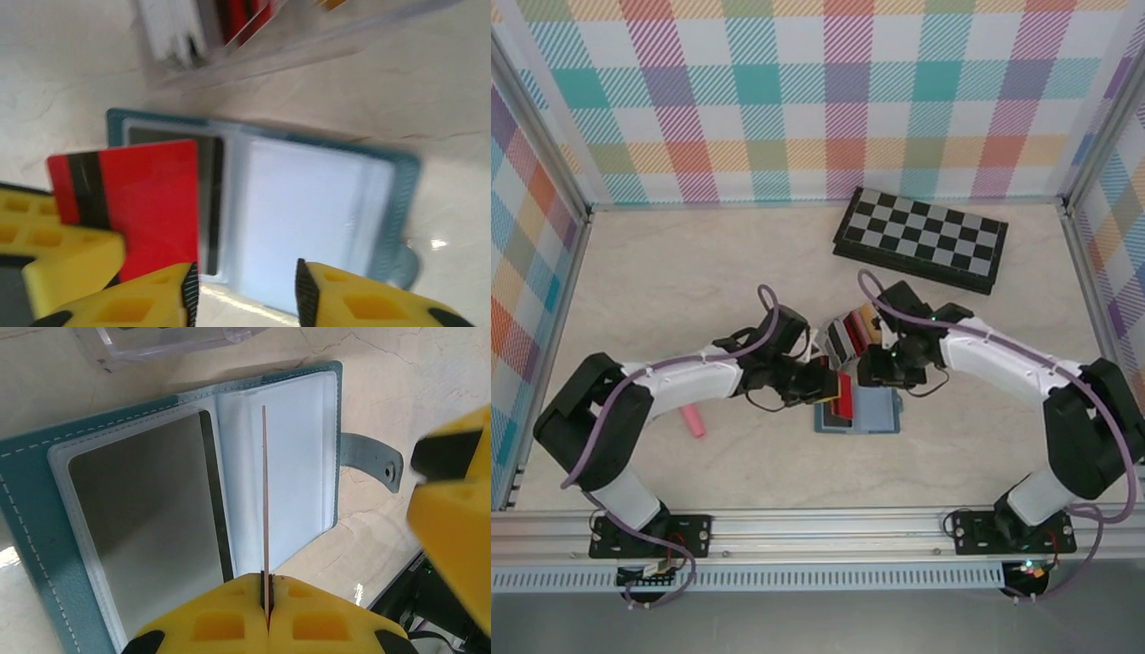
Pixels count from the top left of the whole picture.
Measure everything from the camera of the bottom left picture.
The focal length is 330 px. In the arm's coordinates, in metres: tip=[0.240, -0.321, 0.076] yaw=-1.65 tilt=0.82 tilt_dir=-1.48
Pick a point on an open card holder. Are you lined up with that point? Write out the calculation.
Open card holder: pixel (34, 510)
Where the gripper would land if lowered straight down: (172, 533)
Offset right in the picture: about -0.041 m
Offset up in the picture: about 0.025 m
Picture right, in the arm's axes = (cos(yaw), sin(yaw)) = (cos(-1.65), sin(-1.65)) = (-0.079, -0.997)
Picture up, in the arm's axes = (-sin(yaw), cos(yaw)) = (0.997, -0.079)
Move = offset right * picture right + offset up * picture up = -0.041 * (-0.079, -0.997) + 0.025 * (0.997, -0.079) = (0.028, 0.039) m
Target = tip + move = (0.240, -0.321) + (0.028, 0.039) = (0.268, -0.282) m
Distance to move = sqrt(0.028^2 + 0.039^2) = 0.048 m
Lined up (within 0.02 m)? 0.048 >= 0.02, so no
